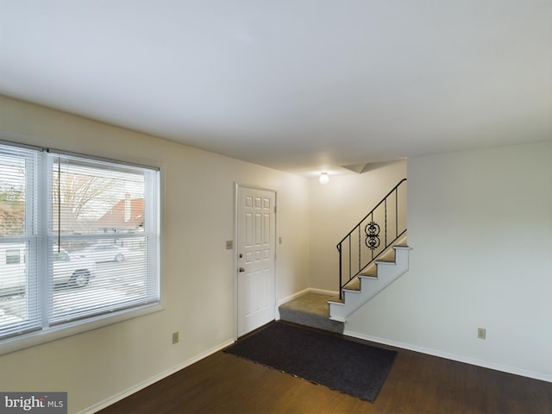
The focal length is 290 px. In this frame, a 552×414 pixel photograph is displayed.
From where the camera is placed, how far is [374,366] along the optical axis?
10.4 feet

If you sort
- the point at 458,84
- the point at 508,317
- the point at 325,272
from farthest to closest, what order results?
the point at 325,272, the point at 508,317, the point at 458,84

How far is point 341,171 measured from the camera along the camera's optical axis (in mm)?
4895

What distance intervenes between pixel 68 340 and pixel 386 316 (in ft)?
11.4

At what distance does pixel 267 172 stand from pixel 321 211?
1.61 m

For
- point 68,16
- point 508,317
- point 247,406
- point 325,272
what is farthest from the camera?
point 325,272

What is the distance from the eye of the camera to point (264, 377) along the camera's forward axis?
2.96 m

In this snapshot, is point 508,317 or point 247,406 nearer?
point 247,406

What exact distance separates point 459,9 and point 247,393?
3.13 metres

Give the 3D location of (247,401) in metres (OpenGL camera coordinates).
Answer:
(-0.25, -1.74, -2.56)

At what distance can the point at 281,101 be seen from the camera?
199 cm

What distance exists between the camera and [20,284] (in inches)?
80.4

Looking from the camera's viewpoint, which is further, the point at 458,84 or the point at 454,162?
the point at 454,162

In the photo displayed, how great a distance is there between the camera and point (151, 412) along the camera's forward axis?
94.2 inches

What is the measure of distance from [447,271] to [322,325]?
190 cm

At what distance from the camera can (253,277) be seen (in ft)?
13.8

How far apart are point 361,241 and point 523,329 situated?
2.49m

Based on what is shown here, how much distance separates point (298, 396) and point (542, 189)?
3255 mm

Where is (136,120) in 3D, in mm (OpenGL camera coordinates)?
(-1172, 729, -2404)

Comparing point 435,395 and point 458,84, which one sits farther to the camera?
point 435,395

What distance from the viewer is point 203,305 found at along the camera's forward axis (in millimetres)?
3377

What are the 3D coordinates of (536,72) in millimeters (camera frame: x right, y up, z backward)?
(1446, 748, -1584)

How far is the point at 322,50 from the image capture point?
139 cm
